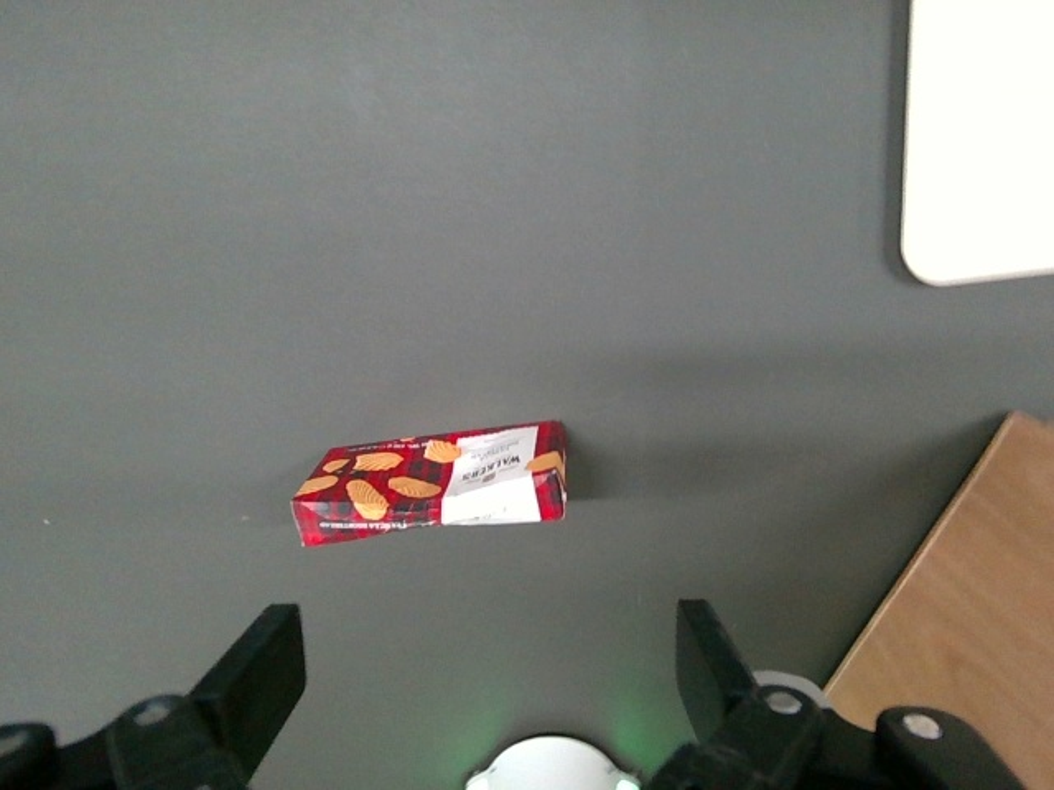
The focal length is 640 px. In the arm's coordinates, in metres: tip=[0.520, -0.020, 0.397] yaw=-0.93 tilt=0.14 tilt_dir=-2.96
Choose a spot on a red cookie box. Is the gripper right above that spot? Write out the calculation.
Red cookie box: at (432, 484)
Spot straight below the gripper: (543, 330)
Gap right in the picture ≈ -0.087 m
Gap up in the picture ≈ -0.111 m
Picture right, in the arm's axes = (cos(yaw), sin(yaw)) = (cos(-0.93), sin(-0.93)) = (0.598, -0.802)
Picture up, in the arm's axes = (-sin(yaw), cos(yaw)) = (0.802, 0.598)
Move = gap right × picture right + gap up × picture up = -0.087 × (0.598, -0.802) + (-0.111) × (0.802, 0.598) = (-0.141, 0.003) m
Goal = tip + move = (0.520, -0.020) + (-0.141, 0.003) = (0.379, -0.017) m
Distance to move = √((-0.141)² + 0.003²) = 0.141 m
Lined up (within 0.02 m)? 0.141 ≥ 0.02, so no
